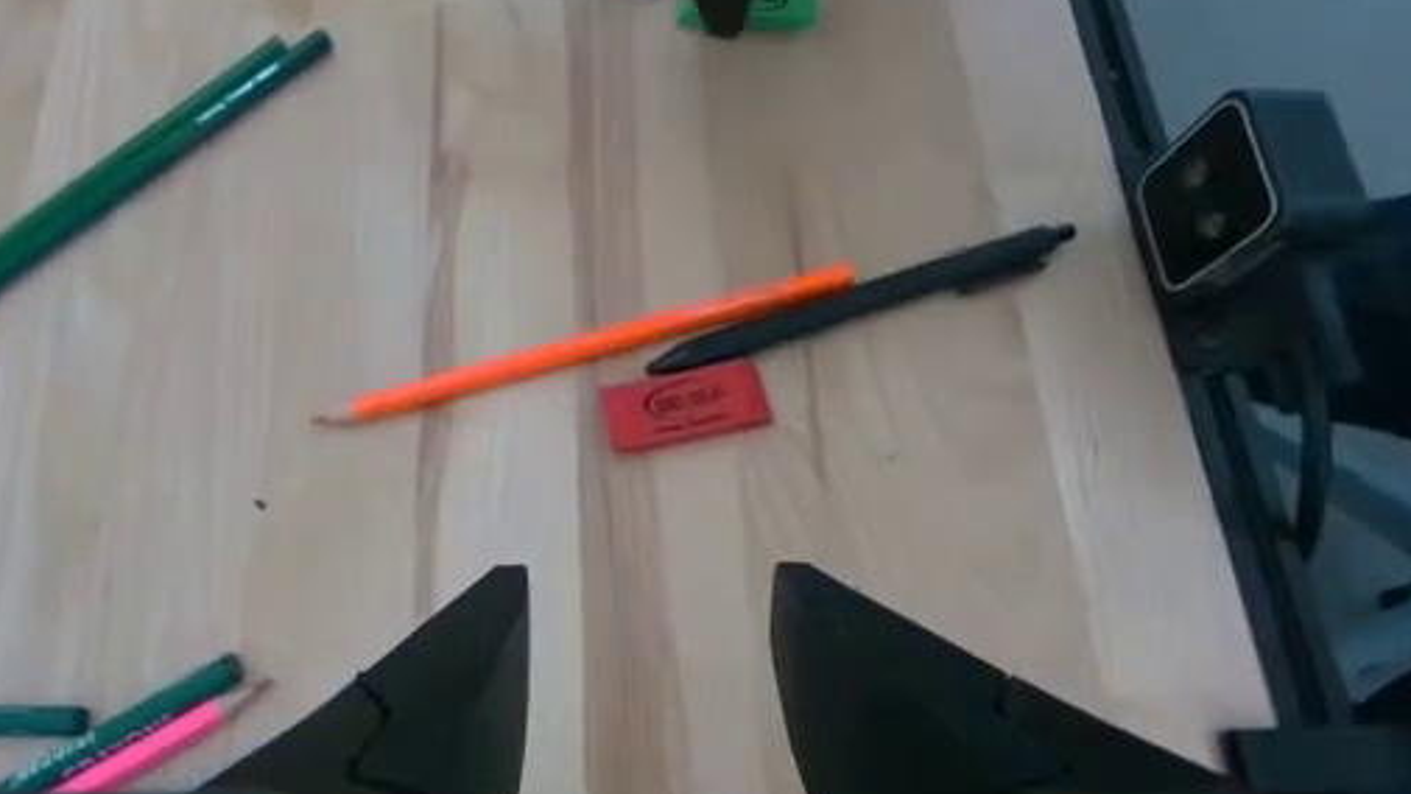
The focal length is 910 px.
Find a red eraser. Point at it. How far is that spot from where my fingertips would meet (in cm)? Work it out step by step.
Where the fingertips would meet: at (655, 613), depth ~ 11.0 cm
Red eraser: at (688, 409), depth ~ 26.7 cm
Ahead = object depth - fingertip depth = 26.7 - 11.0 = 15.7 cm
Right of the fingertips ~ 2.4 cm
Down from the fingertips ~ -3.2 cm
Straight-line distance = sqrt(ahead**2 + right**2 + down**2) = sqrt(15.7**2 + 2.4**2 + (-3.2)**2) = 16.2 cm
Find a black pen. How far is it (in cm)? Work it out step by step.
Location: (873, 294)
Edge pixels: (645, 369), (1075, 237)
Span in the image = sqrt((1075 - 645)**2 + (369 - 237)**2) = 450 px
True span ~ 14.7 cm
Depth = focal length * true span / span in the image = 910 * 14.7 / 450 = 29.7 cm
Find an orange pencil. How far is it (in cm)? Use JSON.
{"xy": [579, 342], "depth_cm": 27.7}
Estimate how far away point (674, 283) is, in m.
0.289
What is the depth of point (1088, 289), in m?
0.286
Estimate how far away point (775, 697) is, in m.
0.243
